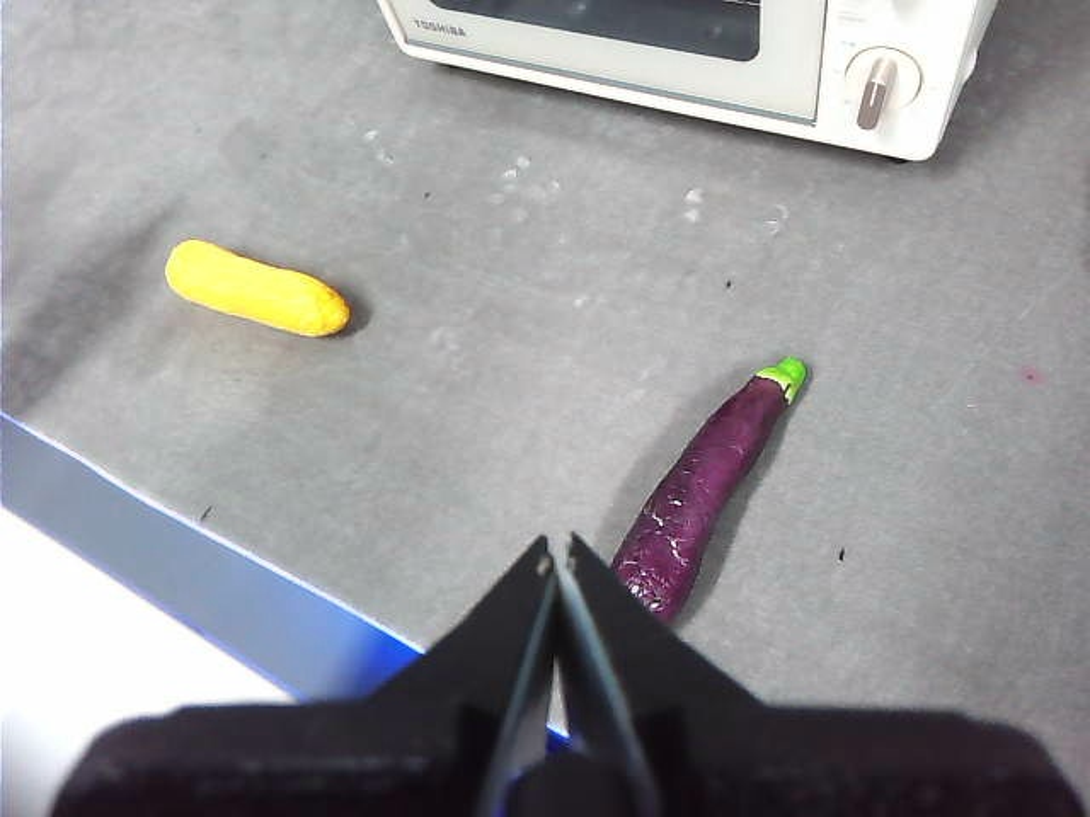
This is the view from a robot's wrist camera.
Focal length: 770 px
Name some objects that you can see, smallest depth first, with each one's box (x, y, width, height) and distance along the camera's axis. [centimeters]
- purple eggplant: [613, 357, 194, 264], 34.4 cm
- white toaster oven: [378, 0, 618, 160], 36.8 cm
- yellow corn cob: [165, 240, 184, 97], 47.8 cm

